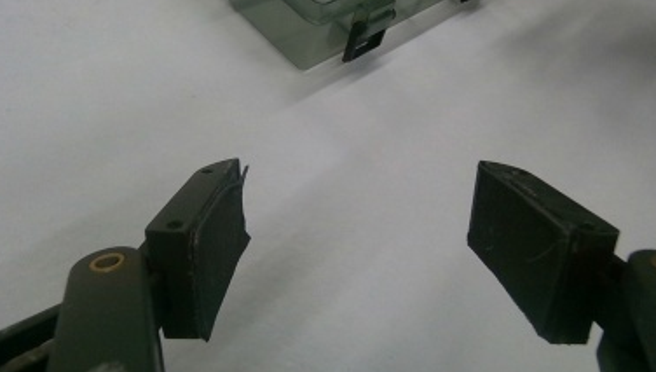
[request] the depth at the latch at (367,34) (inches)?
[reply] roughly 7.4 in
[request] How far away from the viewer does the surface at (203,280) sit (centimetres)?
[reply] roughly 7.5 cm
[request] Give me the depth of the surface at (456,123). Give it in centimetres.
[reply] roughly 20.6 cm
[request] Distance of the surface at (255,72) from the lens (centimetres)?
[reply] roughly 18.8 cm
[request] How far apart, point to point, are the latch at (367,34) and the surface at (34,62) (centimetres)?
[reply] roughly 15.1 cm
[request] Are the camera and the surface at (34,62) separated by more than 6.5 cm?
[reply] yep
